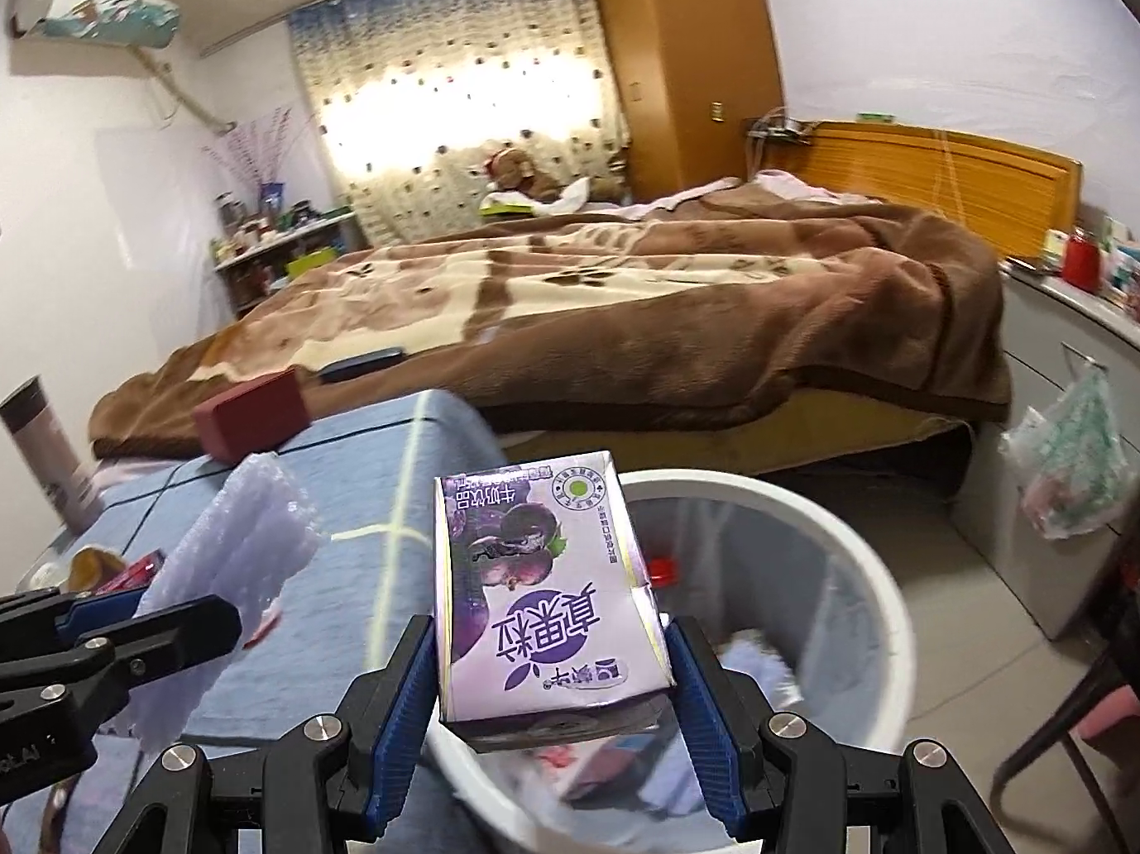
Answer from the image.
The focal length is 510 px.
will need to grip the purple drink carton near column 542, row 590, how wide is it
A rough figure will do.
49 mm

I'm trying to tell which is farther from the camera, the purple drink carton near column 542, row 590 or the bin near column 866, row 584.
the bin

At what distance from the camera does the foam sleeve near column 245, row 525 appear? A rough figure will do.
126 mm

